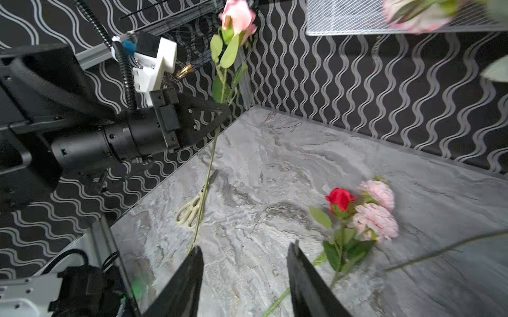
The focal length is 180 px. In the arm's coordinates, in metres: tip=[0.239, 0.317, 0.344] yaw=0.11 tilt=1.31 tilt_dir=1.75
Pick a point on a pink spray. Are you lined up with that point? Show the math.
Pink spray: pixel (376, 217)
Where the gripper would land, going straight down: below the picture
Error right in the picture ~ 0.212 m
Error up in the picture ~ 0.149 m
Picture right, in the arm's axes = (cos(yaw), sin(yaw)) = (cos(0.11), sin(0.11)) = (0.994, 0.110)
Picture up, in the arm's axes = (-sin(yaw), cos(yaw)) = (-0.110, 0.994)
Move = error right * picture right + error up * picture up = 0.212 * (0.994, 0.110) + 0.149 * (-0.110, 0.994) = (0.194, 0.171) m
New position = tip + move = (0.239, 0.317) + (0.194, 0.171) = (0.433, 0.488) m
Distance to move = sqrt(0.194**2 + 0.171**2) = 0.259 m
Lined up (within 0.02 m)? 0.259 >= 0.02, so no
